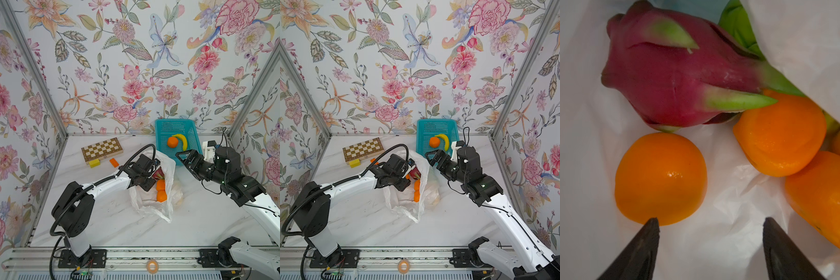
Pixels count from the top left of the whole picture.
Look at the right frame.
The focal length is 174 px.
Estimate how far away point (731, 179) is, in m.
0.18
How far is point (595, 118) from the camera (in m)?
0.20
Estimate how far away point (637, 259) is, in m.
0.07
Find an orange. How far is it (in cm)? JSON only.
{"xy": [660, 177], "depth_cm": 12.7}
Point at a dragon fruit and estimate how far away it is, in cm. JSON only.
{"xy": [675, 70], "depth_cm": 10.9}
